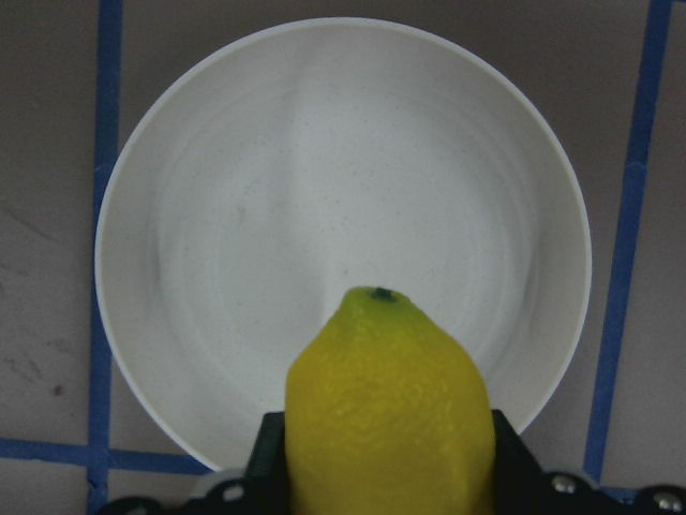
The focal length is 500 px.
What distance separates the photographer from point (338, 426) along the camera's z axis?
0.114 metres

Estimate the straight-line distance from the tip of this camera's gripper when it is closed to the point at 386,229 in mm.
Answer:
93

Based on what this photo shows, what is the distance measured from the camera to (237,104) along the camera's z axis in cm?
20.4

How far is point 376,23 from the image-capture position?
187 millimetres

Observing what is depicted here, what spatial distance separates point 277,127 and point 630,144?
156mm

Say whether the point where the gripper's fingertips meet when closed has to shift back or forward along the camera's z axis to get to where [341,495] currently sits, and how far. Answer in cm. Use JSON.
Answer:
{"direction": "back", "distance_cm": 4.9}

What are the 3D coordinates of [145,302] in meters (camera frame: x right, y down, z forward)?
(-0.085, 0.019, 0.211)

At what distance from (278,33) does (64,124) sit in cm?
10.3

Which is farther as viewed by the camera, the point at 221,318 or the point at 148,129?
the point at 221,318

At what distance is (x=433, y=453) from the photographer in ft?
0.367

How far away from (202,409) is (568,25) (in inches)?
9.03

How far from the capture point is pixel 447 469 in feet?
0.368

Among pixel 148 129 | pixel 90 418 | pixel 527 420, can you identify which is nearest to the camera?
pixel 148 129

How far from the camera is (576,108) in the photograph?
0.717 feet

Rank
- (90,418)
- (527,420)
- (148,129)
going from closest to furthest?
1. (148,129)
2. (527,420)
3. (90,418)

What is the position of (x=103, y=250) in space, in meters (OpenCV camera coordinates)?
(-0.094, -0.003, 0.194)

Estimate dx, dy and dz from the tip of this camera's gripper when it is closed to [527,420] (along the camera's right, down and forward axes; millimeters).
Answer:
(66, 11, 51)

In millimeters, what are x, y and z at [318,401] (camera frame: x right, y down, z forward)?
(-6, 34, 118)

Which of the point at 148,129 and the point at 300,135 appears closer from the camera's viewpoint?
the point at 148,129

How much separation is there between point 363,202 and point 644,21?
0.473ft

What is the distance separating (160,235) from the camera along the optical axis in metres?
0.213

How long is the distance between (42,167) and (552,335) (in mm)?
231

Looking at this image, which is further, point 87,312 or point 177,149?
point 87,312

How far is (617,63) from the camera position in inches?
8.51

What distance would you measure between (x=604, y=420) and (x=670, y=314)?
0.059 meters

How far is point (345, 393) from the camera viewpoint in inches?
4.54

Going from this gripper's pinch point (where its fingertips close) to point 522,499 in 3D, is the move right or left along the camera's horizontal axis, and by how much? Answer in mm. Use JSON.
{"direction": "right", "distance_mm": 28}
